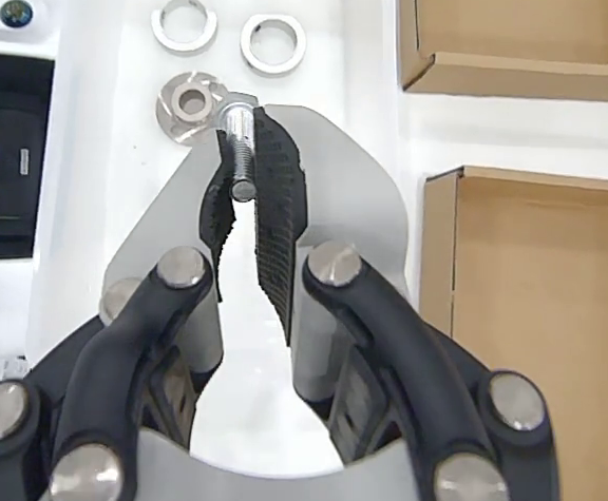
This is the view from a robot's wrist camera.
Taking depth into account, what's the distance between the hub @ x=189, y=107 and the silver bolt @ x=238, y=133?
24.6cm
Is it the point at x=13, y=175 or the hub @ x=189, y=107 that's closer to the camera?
the hub @ x=189, y=107
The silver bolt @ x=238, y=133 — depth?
12.6cm
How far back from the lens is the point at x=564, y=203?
39.8cm
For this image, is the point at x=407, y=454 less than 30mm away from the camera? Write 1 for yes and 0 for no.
0
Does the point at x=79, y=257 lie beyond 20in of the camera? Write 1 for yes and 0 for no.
0
